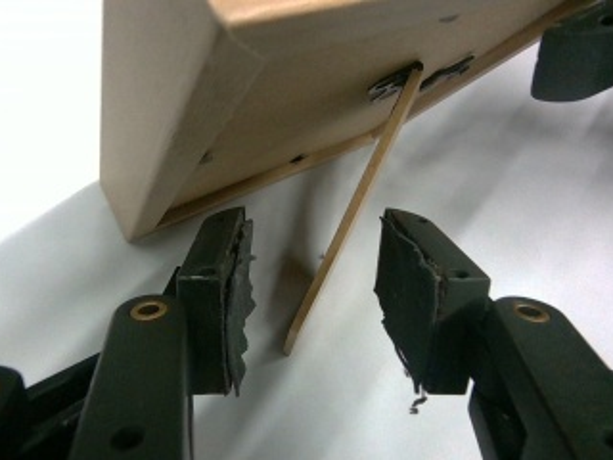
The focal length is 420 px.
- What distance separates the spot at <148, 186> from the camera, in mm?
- 78 mm
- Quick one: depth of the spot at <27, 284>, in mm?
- 125 mm
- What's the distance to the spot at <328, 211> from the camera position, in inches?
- 6.7 in
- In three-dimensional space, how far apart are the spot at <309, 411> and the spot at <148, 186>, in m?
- 0.087 m
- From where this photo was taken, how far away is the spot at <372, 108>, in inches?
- 5.3 in
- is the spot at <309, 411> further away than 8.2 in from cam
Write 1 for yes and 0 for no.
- 0
